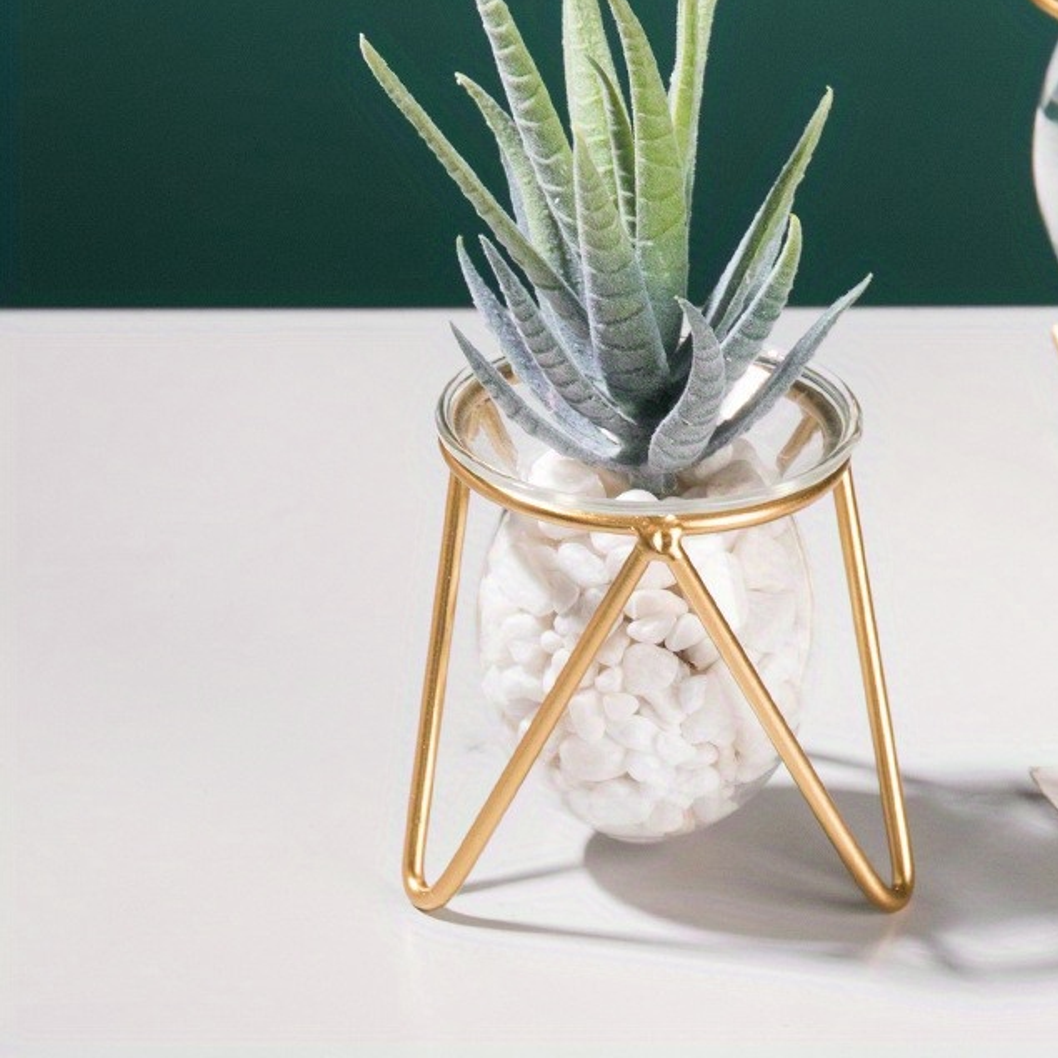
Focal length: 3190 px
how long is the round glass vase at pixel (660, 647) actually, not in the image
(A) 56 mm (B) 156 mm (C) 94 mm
C
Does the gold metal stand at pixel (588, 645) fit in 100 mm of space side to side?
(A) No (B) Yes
B
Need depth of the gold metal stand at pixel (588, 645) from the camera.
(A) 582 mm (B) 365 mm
A
